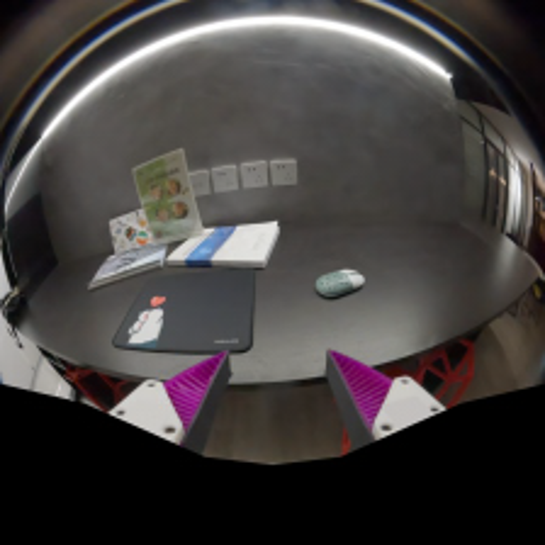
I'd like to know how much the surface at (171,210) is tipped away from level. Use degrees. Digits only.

89

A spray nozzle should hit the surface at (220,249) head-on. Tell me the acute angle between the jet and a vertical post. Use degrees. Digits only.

1

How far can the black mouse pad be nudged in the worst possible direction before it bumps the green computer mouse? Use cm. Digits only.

13

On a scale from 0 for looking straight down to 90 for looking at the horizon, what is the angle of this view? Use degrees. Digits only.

57

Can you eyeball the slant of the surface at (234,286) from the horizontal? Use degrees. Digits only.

1

